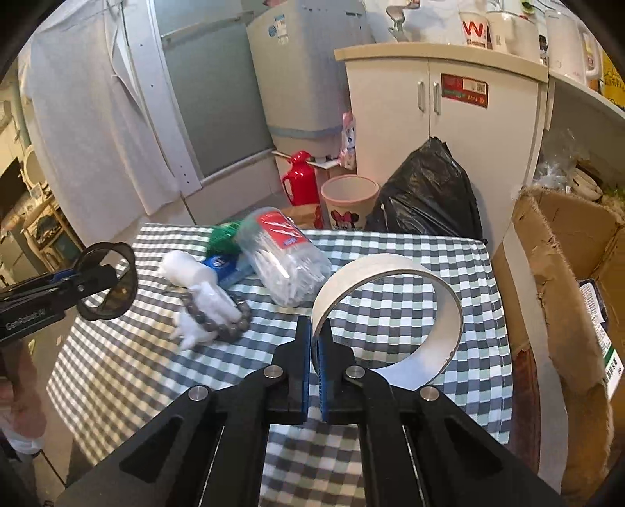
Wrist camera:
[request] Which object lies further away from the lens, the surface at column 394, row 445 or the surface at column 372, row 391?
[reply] My answer is the surface at column 372, row 391.
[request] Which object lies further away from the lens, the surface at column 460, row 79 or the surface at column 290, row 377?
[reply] My answer is the surface at column 460, row 79.
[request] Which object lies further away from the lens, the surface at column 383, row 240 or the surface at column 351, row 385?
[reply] My answer is the surface at column 383, row 240.
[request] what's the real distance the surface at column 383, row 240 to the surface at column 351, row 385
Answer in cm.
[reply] Roughly 22.4 cm in a straight line.
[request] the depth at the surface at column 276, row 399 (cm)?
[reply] About 7.0 cm from the camera.
